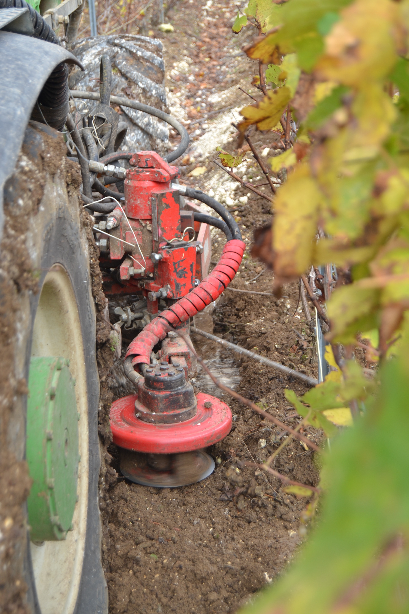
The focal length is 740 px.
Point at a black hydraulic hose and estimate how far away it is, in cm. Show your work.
Location: (149, 112)
Endpoints: (72, 89), (187, 141)
Size in pixels = sqrt((187 - 72)**2 + (141 - 89)**2) = 126 px
Real size ~ 39.6 cm
Depth = focal length * real size / size in pixels = 740 * 39.6 / 126 = 232.6 cm
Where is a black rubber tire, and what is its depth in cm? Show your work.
Location: (128, 83)
Endpoints: (102, 37), (165, 153)
Size in pixels = sqrt((165 - 102)**2 + (153 - 37)**2) = 132 px
Real size ~ 54.3 cm
Depth = focal length * real size / size in pixels = 740 * 54.3 / 132 = 304.4 cm
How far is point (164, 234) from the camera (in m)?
1.775
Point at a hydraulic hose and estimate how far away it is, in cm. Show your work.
Location: (187, 305)
Endpoints: (131, 380), (245, 246)
Size in pixels = sqrt((245 - 131)**2 + (380 - 246)**2) = 176 px
Real size ~ 41.9 cm
Depth = focal length * real size / size in pixels = 740 * 41.9 / 176 = 176.2 cm
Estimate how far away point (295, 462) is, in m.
1.597
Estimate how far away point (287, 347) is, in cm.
202.2
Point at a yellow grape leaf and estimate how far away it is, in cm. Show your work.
Location: (295, 224)
Endpoints: (279, 285), (303, 164)
Size in pixels = sqrt((303 - 279)**2 + (285 - 164)**2) = 123 px
Real size ~ 12.8 cm
Depth = focal length * real size / size in pixels = 740 * 12.8 / 123 = 77.0 cm
